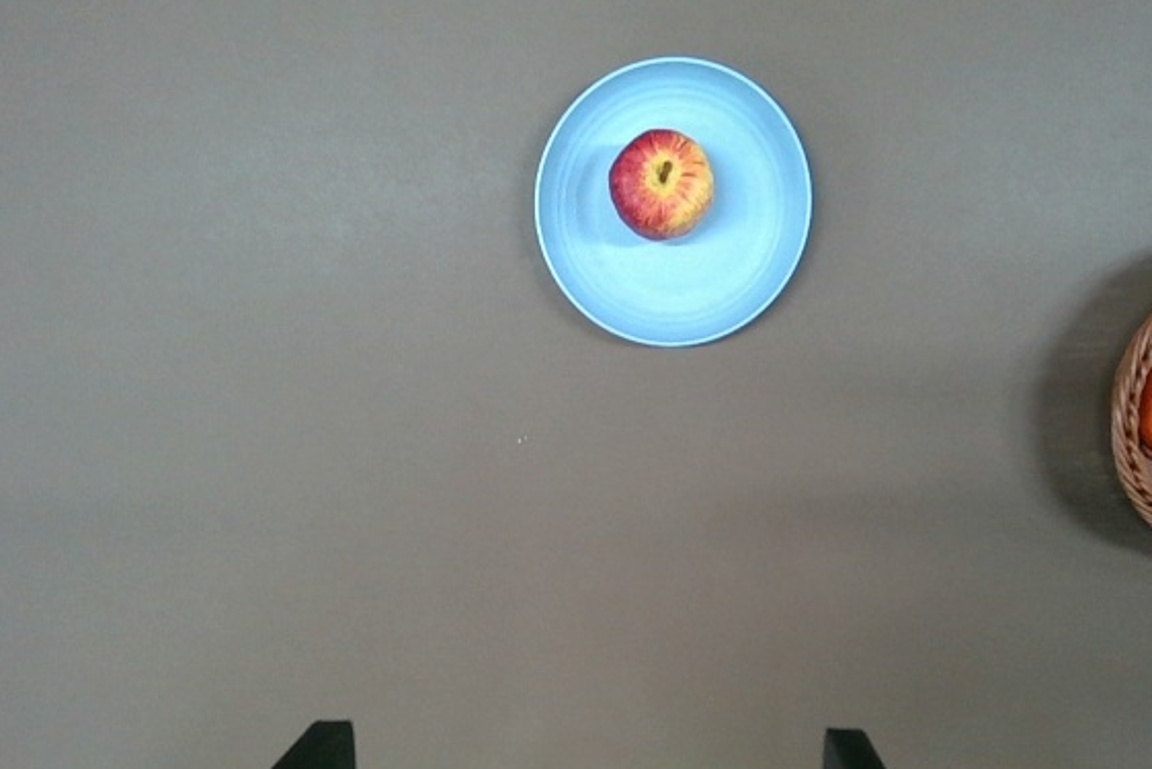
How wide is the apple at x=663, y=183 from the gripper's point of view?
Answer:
Approximately 69 mm.
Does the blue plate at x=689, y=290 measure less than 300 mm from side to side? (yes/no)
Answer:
Yes
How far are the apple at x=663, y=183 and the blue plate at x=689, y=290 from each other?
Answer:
I get 93 mm.
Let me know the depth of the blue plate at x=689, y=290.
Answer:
Maybe 600 mm.
